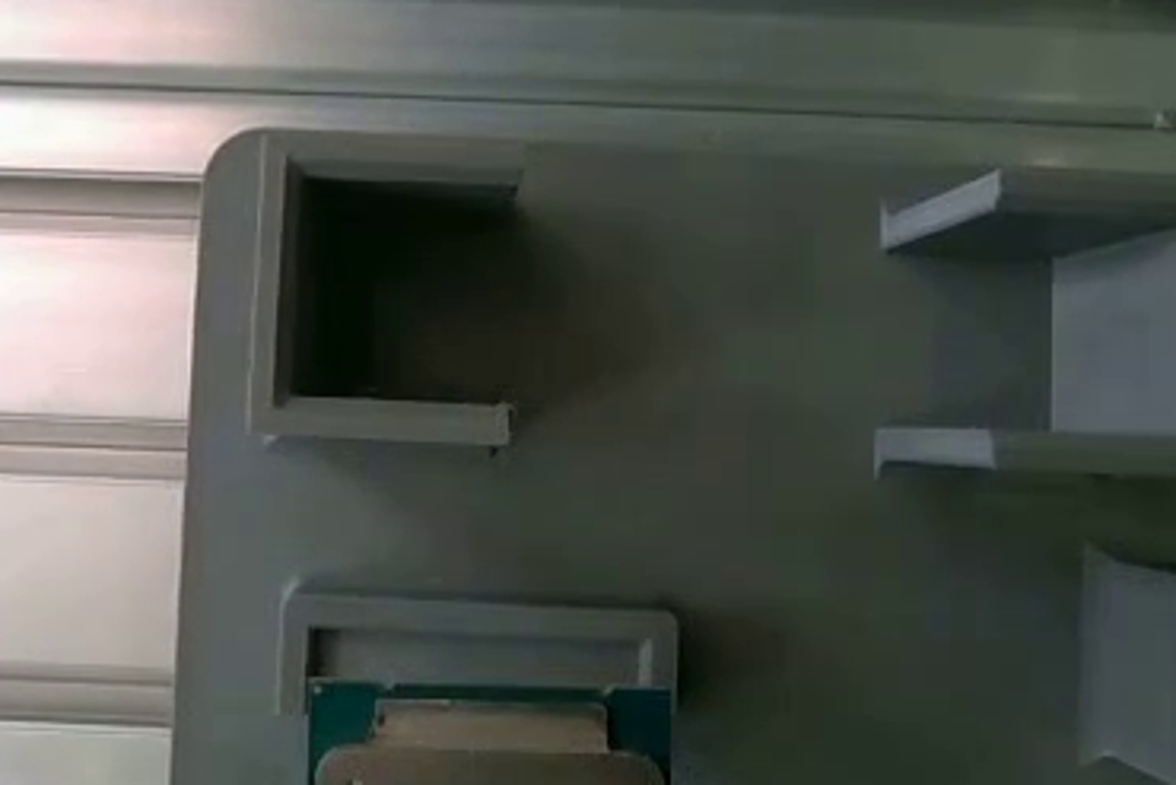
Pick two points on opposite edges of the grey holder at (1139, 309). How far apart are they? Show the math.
Actual span ≈ 3.8 cm
Edges: (1061, 471), (1065, 172)
Span in pixels = √((1065 − 1061)² + (471 − 172)²) = 299 px
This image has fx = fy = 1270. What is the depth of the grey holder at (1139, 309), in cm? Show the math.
Distance = focal length × actual span ÷ span in pixels = 1270 × 3.8 ÷ 299 = 16.1 cm
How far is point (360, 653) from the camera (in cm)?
18.6
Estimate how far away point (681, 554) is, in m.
0.20
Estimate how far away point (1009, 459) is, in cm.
15.8
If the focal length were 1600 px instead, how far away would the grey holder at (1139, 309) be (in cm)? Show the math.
Distance = focal length × actual span ÷ span in pixels = 1600 × 3.8 ÷ 299 = 20.3 cm
